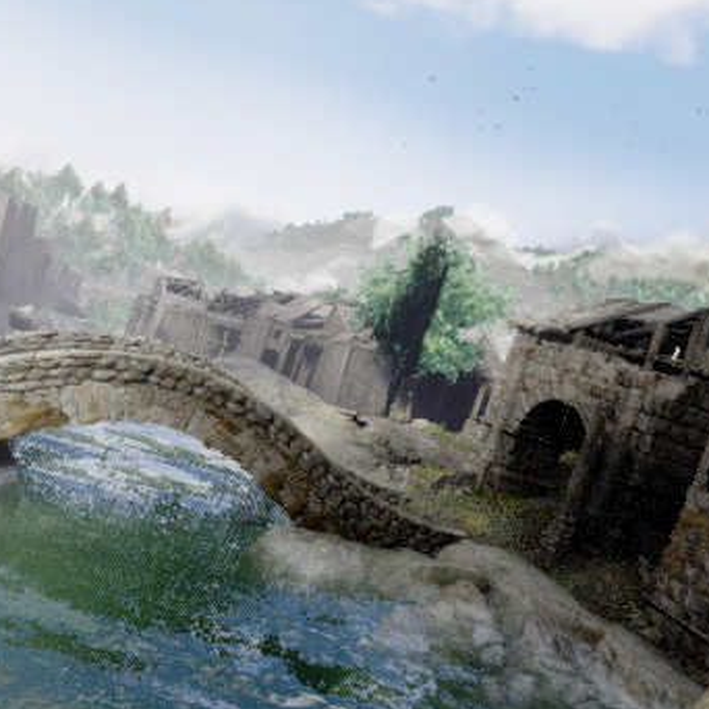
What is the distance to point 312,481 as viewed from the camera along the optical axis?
18.5 m

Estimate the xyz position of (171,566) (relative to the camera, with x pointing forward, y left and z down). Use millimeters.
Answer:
(16597, 4709, 5428)

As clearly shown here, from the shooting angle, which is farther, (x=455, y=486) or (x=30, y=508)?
(x=455, y=486)

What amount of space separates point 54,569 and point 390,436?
23.7 m

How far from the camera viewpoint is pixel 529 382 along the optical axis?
87.4 feet

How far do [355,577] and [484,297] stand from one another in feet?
93.7

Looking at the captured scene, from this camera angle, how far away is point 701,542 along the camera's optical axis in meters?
16.9

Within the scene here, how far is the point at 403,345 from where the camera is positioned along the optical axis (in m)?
44.1

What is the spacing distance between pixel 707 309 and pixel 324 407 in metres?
20.3

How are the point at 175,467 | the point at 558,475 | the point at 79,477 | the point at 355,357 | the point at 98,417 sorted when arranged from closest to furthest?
the point at 98,417
the point at 79,477
the point at 175,467
the point at 558,475
the point at 355,357

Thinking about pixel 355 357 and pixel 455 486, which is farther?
pixel 355 357

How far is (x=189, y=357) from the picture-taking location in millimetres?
20188

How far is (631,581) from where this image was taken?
19396 mm

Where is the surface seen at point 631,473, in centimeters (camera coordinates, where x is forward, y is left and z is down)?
(2178, -870, 381)

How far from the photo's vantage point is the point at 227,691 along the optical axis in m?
12.1

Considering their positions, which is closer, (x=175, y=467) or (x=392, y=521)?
(x=392, y=521)

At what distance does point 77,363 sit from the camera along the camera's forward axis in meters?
15.4

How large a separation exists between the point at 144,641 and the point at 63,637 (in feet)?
5.14

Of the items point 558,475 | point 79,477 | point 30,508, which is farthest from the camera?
point 558,475

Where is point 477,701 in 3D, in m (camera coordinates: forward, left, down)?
(13.69, -2.45, 7.06)

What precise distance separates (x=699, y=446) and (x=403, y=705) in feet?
47.7

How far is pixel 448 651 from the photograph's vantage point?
14990 millimetres

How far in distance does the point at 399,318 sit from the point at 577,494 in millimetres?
26141
